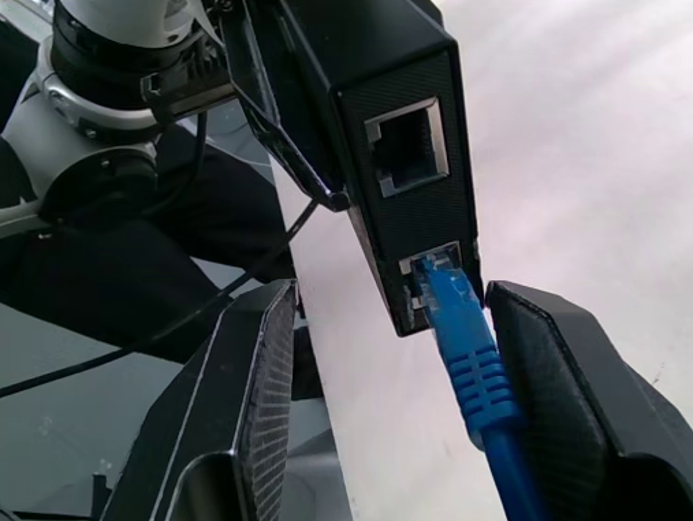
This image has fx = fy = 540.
[request] How far would I have to move to get from pixel (641,436) to pixel (417,211) in a straight line (mm)? Number only.
[reply] 55
[request] Compare pixel (423,464) with pixel (3,137): which one is closer to the camera?
[reply] pixel (423,464)
[request] Depth comparison between pixel (567,492) and pixel (417,211): which is farther?
[reply] pixel (417,211)
[request] Along the viewing direction, how far away is pixel (230,64) (mm)? Number only.
[reply] 116
[request] Depth estimate for pixel (641,436), please. Use mm. Number only.
[reply] 58
[request] Give me the depth of pixel (589,364). Use mm. Number only.
[reply] 67
[request] Could you tell me how far apart pixel (567,492) and pixel (589,364) really are (mm)? Number only.
[reply] 16
